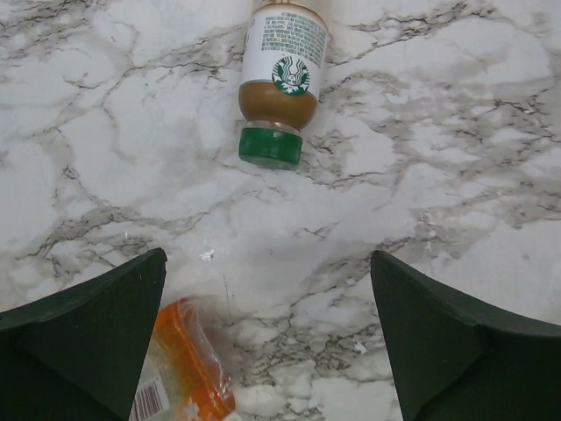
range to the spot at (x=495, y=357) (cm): 6.3
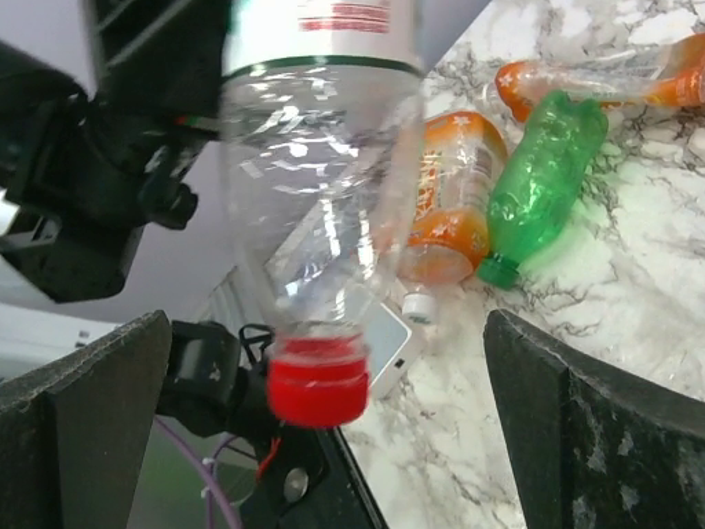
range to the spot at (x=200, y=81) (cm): 18.0
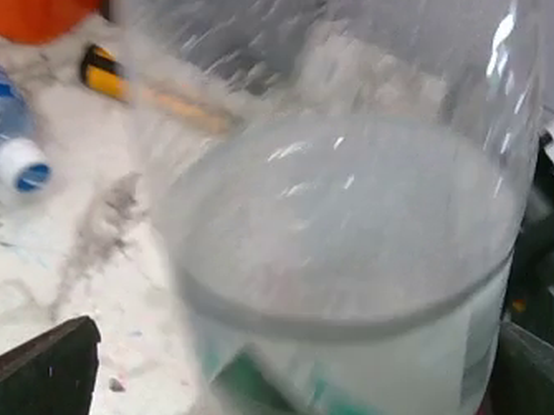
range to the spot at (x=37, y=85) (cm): 52.3
